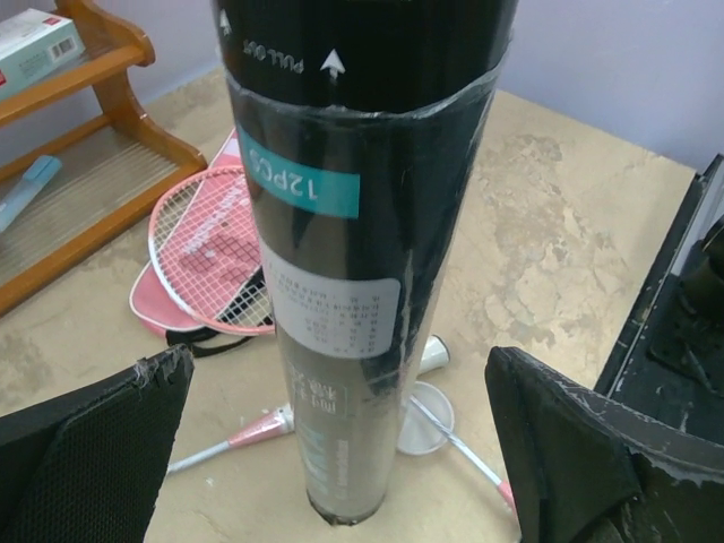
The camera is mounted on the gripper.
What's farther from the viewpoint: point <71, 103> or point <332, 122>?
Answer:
point <71, 103>
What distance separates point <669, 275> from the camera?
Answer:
about 21.4 in
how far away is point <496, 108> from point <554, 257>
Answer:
about 11.9 in
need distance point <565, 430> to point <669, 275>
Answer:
about 21.3 in
